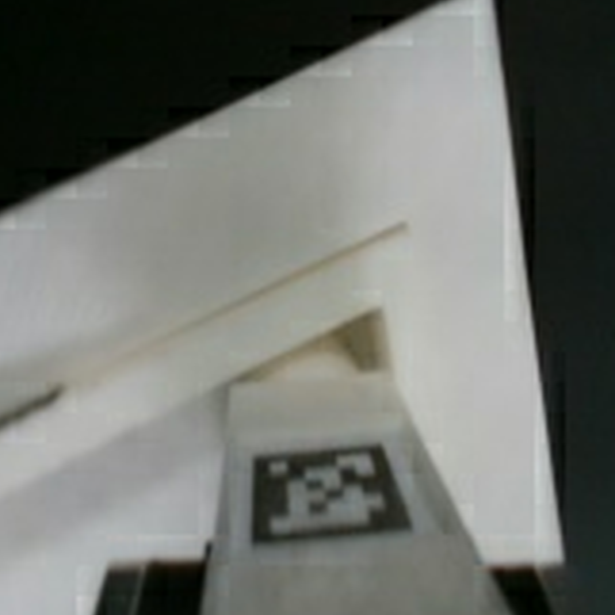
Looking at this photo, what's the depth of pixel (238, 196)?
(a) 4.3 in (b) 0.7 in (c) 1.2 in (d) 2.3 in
a
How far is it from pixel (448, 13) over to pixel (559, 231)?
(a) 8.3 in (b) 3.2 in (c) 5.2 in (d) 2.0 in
d
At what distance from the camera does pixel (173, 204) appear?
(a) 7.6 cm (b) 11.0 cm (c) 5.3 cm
b
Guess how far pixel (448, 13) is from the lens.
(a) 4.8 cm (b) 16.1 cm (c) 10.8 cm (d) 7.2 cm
c
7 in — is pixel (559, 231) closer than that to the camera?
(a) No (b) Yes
b
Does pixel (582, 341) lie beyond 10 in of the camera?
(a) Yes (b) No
b
